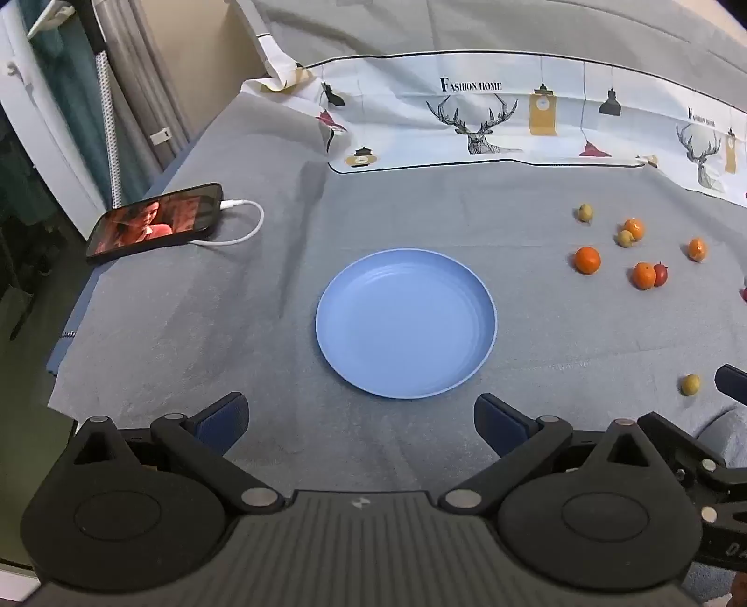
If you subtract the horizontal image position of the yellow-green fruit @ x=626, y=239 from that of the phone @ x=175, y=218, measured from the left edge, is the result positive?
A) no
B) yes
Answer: A) no
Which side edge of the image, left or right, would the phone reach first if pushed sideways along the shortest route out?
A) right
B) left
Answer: B) left
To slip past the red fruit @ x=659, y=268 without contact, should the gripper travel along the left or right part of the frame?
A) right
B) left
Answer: B) left
